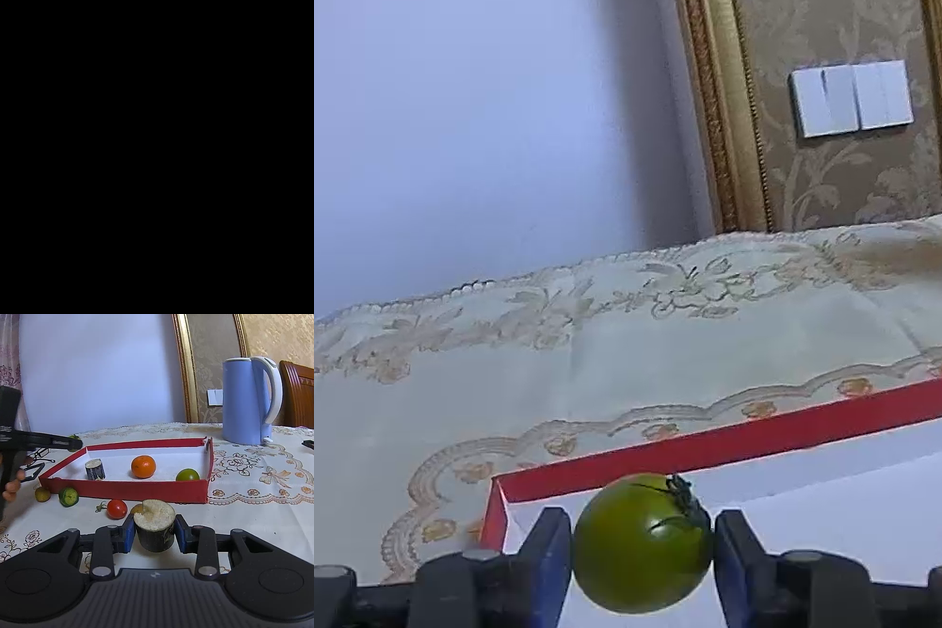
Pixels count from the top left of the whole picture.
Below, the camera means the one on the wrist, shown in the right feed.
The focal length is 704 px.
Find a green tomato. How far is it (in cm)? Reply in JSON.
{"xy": [641, 545], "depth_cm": 14.2}
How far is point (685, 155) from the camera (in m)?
0.933
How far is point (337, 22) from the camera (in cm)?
77.8
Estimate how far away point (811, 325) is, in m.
0.447
